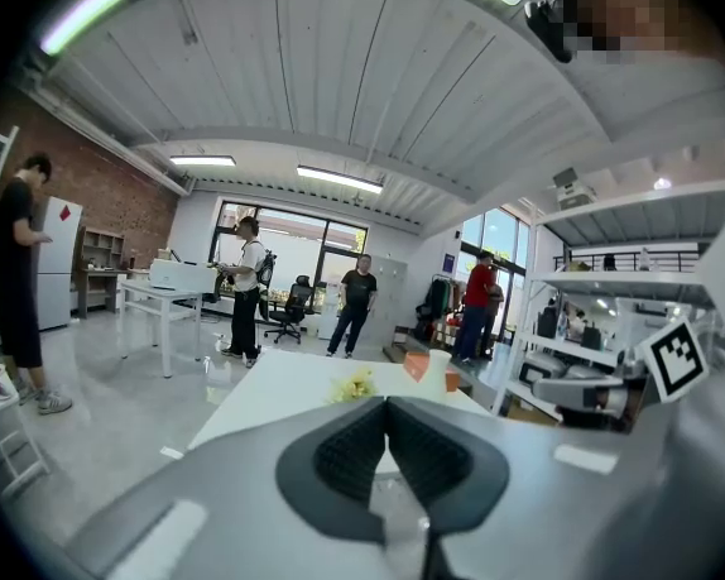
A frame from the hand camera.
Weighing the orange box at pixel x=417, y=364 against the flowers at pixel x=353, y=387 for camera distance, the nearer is the flowers.
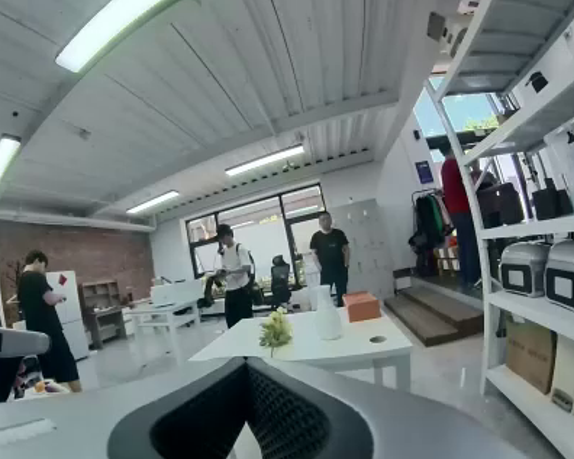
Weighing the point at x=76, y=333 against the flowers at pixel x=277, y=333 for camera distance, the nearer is the flowers at pixel x=277, y=333.
